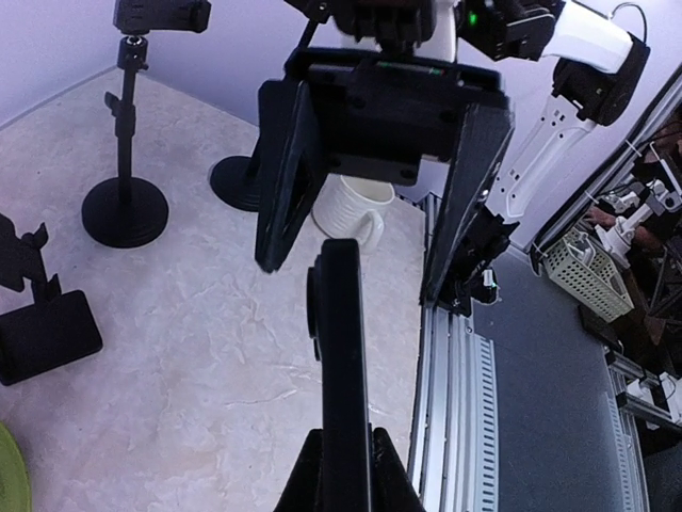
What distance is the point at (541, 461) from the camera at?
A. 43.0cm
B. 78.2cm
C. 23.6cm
A
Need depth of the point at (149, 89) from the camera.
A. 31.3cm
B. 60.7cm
B
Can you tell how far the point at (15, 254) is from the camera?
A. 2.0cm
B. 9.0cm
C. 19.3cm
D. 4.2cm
C
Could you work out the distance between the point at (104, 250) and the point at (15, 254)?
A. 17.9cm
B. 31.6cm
A
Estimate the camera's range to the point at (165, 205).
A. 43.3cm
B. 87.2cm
A
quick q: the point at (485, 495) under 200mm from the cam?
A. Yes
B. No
B
